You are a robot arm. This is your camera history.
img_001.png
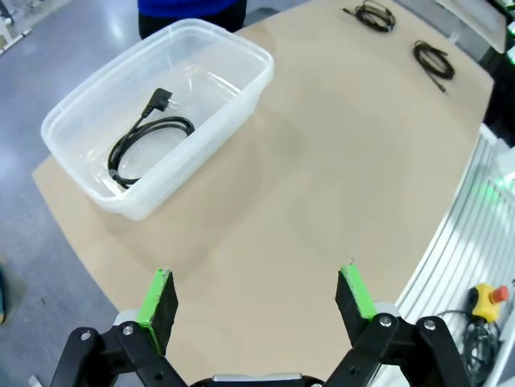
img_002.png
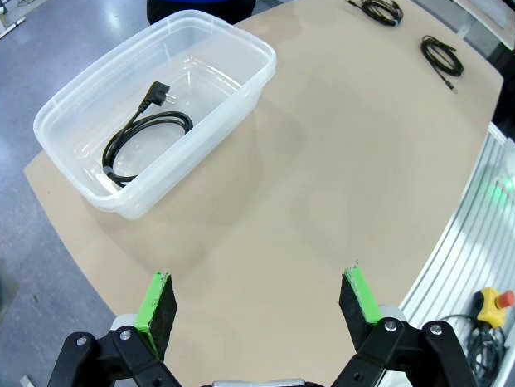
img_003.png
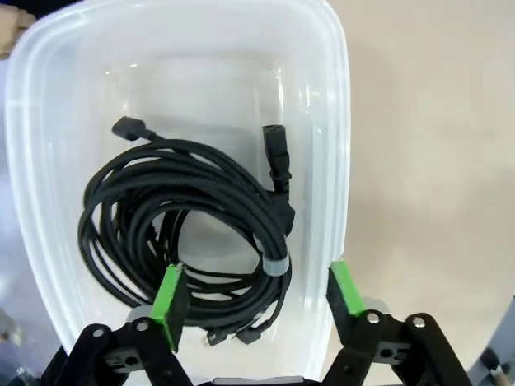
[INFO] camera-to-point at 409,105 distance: 0.245 m
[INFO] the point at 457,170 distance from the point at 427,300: 0.159 m
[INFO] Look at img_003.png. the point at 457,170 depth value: 0.261 m
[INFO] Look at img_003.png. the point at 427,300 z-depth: 0.305 m
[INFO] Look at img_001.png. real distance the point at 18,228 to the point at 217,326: 1.520 m
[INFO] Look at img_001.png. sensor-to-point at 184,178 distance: 0.423 m
